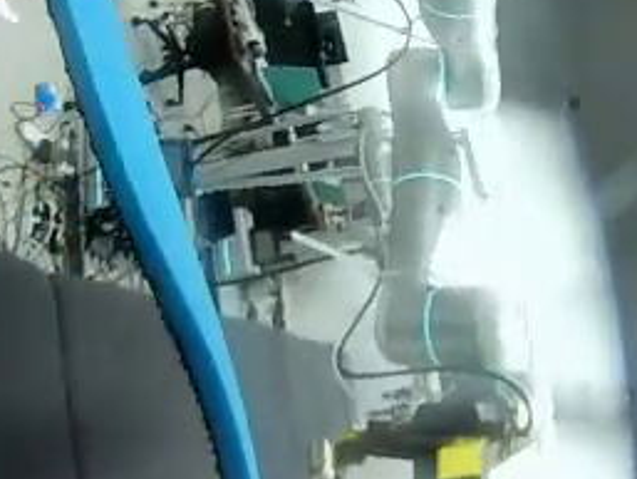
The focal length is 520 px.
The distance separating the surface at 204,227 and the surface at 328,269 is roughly 7 ft.
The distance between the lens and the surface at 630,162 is 10 ft.
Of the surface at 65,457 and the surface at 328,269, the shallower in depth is the surface at 65,457.
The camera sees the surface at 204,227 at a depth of 8 ft.
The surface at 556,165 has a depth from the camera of 15 ft.
